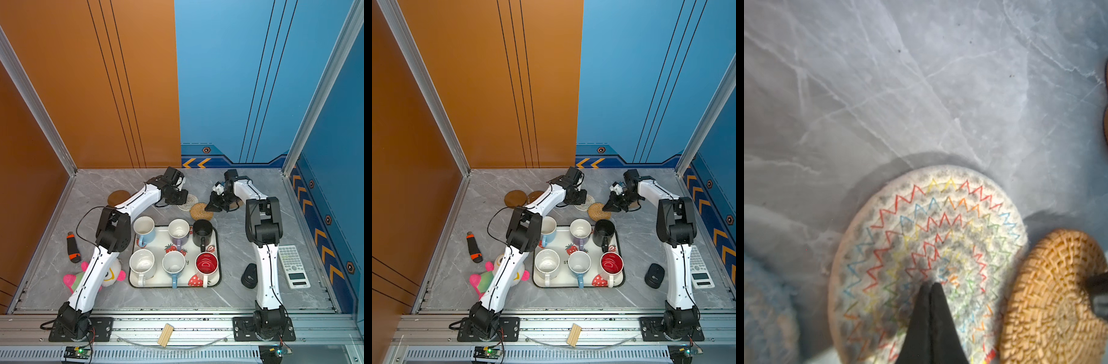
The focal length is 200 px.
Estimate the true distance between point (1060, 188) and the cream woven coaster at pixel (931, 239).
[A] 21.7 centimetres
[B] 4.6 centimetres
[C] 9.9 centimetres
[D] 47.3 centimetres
[C] 9.9 centimetres
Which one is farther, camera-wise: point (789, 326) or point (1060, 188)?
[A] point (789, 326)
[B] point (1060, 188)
[B] point (1060, 188)
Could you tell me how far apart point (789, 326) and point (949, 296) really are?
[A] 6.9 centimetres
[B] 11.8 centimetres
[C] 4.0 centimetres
[A] 6.9 centimetres
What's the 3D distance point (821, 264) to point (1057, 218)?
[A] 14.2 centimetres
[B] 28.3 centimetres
[A] 14.2 centimetres
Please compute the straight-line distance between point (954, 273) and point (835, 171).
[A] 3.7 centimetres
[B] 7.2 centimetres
[B] 7.2 centimetres
